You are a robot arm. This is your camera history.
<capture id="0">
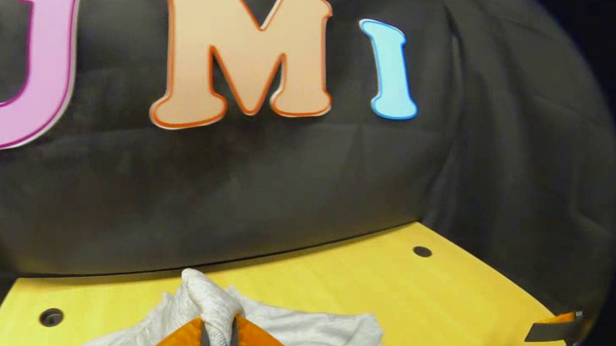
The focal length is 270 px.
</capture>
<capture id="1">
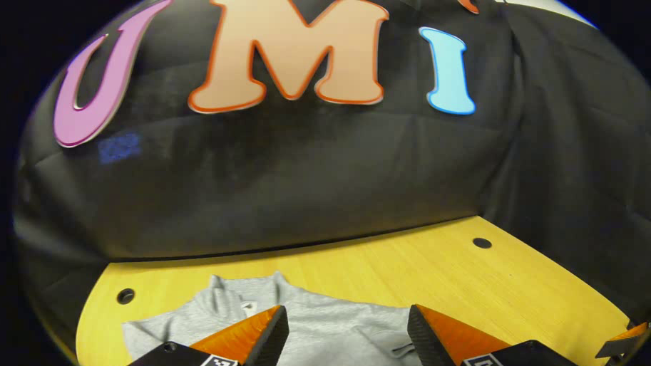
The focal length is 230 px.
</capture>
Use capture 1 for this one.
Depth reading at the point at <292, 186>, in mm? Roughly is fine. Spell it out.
four hundred four millimetres

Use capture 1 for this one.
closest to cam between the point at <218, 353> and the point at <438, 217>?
the point at <218, 353>

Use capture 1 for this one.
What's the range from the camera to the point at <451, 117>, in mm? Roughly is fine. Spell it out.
four hundred fifty-one millimetres

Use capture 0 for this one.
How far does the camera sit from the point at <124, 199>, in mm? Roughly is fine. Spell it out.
three hundred forty-two millimetres

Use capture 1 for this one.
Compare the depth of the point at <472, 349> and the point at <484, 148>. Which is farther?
the point at <484, 148>

